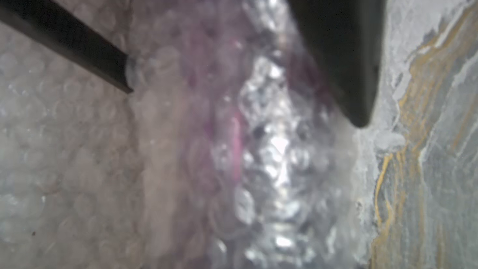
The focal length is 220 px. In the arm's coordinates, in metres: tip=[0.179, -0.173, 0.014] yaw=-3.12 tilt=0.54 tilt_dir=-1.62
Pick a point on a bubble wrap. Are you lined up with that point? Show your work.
Bubble wrap: pixel (43, 190)
Going straight down, the gripper lands at: (249, 228)
Gap right in the picture: about -0.089 m
Gap up in the picture: about 0.018 m
Picture right, in the arm's axes = (cos(yaw), sin(yaw)) = (cos(-3.12), sin(-3.12)) = (-1.000, -0.022)
Picture up, in the arm's axes = (-sin(yaw), cos(yaw)) = (0.022, -1.000)
Move = gap right * picture right + gap up * picture up = -0.089 * (-1.000, -0.022) + 0.018 * (0.022, -1.000) = (0.089, -0.016) m
New position = tip + move = (0.179, -0.173) + (0.089, -0.016) = (0.268, -0.189) m
Distance to move = sqrt(0.089^2 + (-0.016)^2) = 0.090 m
Lined up (within 0.02 m)? 0.090 >= 0.02, so no
